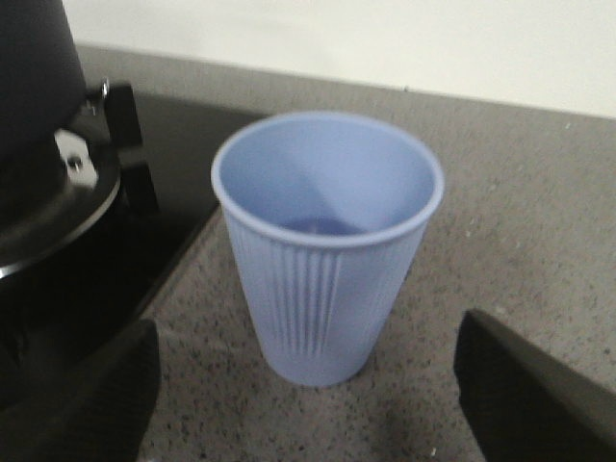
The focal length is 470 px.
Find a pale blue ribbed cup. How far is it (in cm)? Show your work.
Position in the image: (330, 196)
Endpoints: (257, 334), (356, 116)
Span in the image = √((356 - 257)² + (334 - 116)²) = 239 px
True span ≈ 10.4 cm
Distance = focal length × true span / span in the image = 470 × 10.4 / 239 = 20.5 cm
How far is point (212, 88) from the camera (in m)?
0.446
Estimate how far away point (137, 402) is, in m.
0.092
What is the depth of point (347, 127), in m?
0.203
